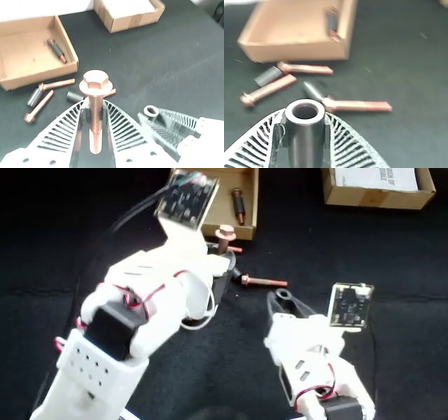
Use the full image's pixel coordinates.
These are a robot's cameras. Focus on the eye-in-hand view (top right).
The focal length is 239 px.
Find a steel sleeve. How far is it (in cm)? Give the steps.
Position in the image: (305, 147)
Edges: (287, 136), (324, 137)
Apparent span = √((324 - 287)² + (137 - 136)²) = 37 px
Actual span ≈ 2.0 cm
Distance = focal length · actual span / apparent span = 239 · 2.0 / 37 = 12.9 cm
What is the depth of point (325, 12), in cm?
40.2
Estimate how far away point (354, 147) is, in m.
0.102
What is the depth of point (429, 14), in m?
0.345
